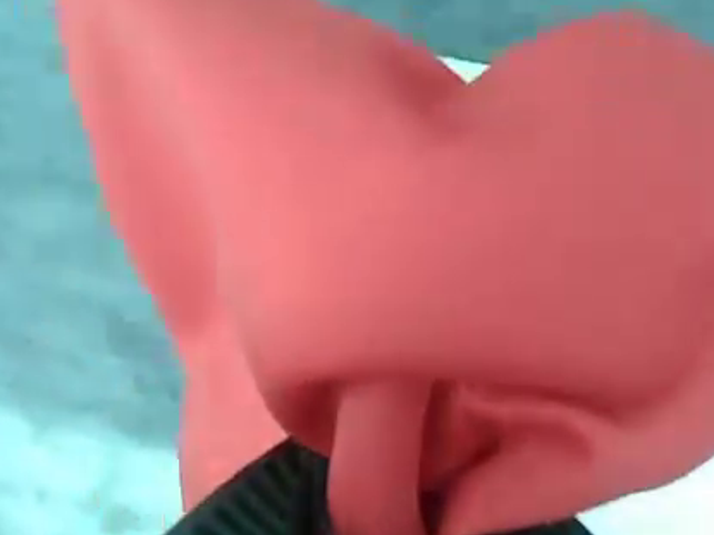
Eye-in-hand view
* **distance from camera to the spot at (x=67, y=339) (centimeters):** 25.2
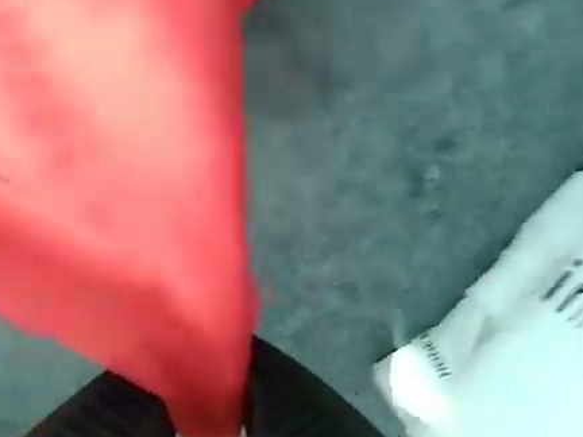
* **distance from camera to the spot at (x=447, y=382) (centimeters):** 21.4
